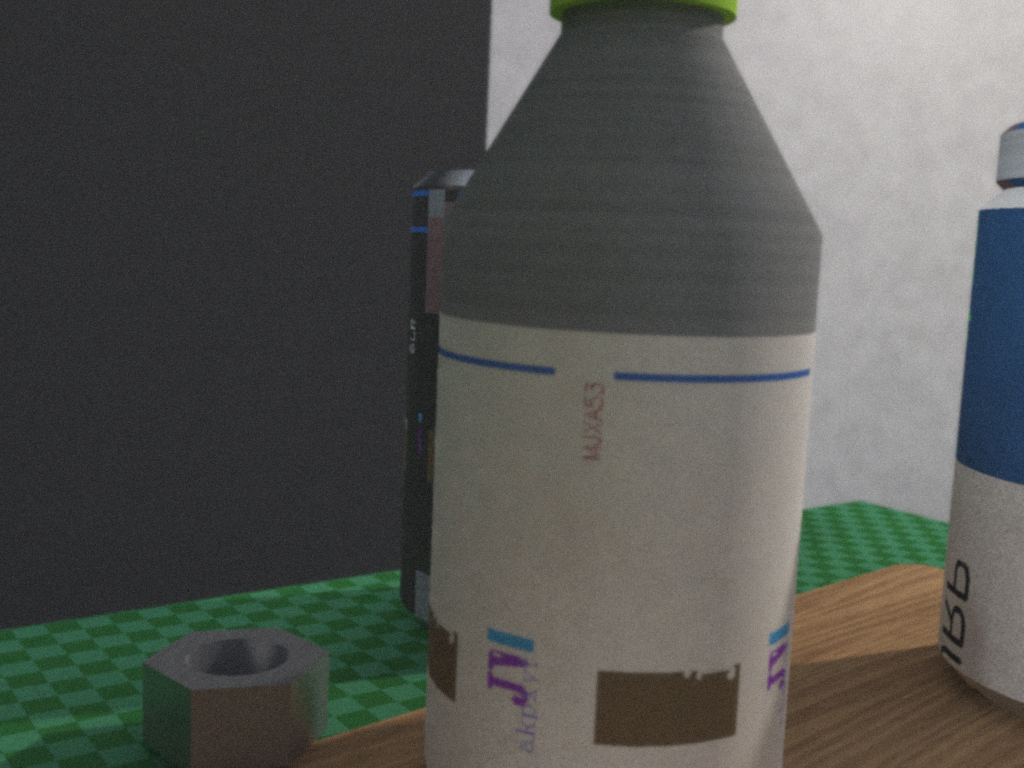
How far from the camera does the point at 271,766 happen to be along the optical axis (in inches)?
8.64

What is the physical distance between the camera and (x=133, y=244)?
0.614 m

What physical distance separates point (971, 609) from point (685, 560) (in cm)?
13.5

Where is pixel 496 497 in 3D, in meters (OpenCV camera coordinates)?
(-0.002, 0.017, 0.169)

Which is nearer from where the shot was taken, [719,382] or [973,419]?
[719,382]

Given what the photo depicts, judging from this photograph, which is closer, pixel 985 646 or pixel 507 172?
pixel 507 172

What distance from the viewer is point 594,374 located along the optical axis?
16.0cm

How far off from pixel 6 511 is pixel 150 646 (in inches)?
13.97

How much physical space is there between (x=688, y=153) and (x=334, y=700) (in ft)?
0.512

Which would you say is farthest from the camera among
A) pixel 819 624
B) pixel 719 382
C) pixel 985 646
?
pixel 819 624

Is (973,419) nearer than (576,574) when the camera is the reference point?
No

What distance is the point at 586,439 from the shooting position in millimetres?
161

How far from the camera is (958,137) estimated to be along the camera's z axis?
9.691ft

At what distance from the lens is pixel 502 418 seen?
167 mm

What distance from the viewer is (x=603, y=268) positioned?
6.22 inches

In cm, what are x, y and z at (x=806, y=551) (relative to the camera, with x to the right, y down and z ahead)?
(10.5, 6.0, 40.3)

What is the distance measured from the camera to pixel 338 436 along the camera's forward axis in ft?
2.300

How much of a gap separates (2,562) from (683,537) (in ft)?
1.733

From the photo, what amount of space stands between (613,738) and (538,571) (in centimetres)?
2.7

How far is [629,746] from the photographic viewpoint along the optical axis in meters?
0.166

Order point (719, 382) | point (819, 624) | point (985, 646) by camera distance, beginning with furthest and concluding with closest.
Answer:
point (819, 624) → point (985, 646) → point (719, 382)

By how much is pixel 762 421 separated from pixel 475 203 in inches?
2.12

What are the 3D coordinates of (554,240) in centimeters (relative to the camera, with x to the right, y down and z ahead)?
(0.6, -2.0, 16.0)
